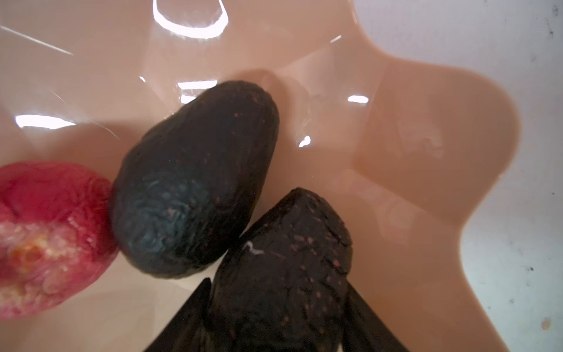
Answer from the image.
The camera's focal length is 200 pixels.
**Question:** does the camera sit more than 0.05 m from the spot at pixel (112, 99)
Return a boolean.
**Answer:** true

